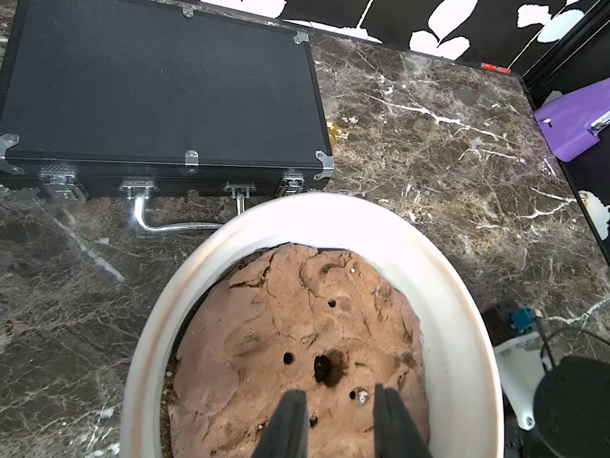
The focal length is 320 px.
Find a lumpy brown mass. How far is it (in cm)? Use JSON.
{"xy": [305, 323], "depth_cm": 21.8}
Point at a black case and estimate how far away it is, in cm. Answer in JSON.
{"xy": [169, 97], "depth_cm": 31.9}
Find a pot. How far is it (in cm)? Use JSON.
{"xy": [317, 220], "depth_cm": 22.4}
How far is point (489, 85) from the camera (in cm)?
67.0
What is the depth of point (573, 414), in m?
0.172
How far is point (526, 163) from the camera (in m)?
0.599
